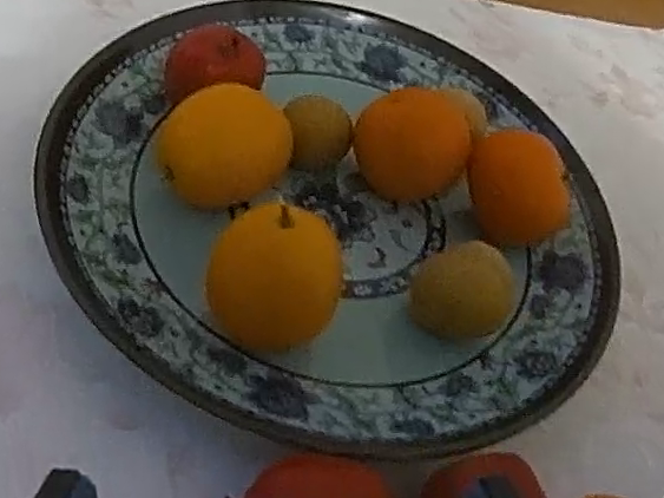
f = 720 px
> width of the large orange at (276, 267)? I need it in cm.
3.1
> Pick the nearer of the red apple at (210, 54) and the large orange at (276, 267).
large orange
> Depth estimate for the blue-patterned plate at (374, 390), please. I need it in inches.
7.1
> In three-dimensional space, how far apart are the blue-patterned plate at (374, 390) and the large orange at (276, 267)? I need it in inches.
1.7
